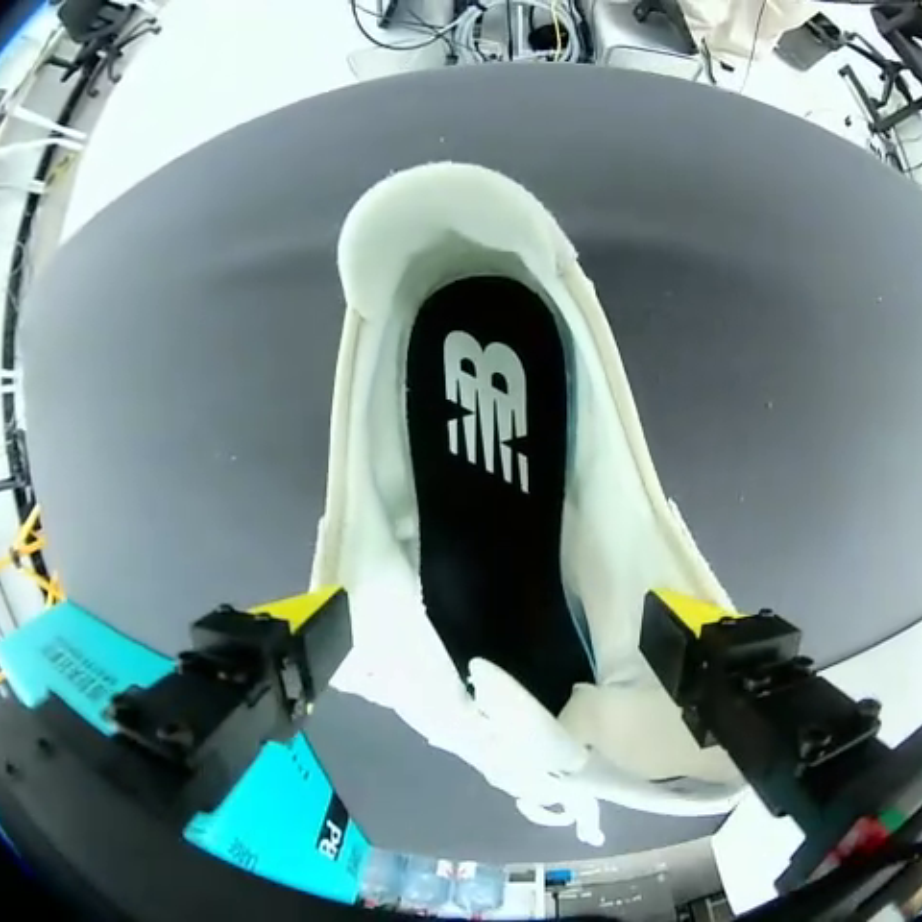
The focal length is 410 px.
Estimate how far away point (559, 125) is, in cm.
15.8
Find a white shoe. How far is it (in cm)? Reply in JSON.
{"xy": [502, 527], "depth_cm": 15.1}
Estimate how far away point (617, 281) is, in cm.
17.2
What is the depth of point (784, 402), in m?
0.18
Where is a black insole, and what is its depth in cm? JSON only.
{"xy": [485, 363], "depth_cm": 14.0}
